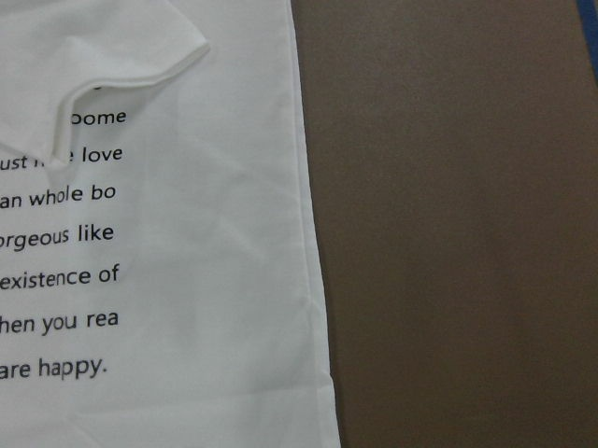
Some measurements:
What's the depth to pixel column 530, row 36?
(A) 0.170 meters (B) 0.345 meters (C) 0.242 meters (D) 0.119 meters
(C) 0.242 meters
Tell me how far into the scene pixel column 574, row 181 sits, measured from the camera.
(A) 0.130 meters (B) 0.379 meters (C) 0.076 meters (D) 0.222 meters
(D) 0.222 meters
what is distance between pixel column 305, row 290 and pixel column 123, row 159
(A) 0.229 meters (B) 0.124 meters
(B) 0.124 meters
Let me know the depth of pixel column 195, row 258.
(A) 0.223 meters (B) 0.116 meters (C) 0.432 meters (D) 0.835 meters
(A) 0.223 meters
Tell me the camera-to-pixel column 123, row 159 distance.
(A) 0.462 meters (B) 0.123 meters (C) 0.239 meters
(C) 0.239 meters
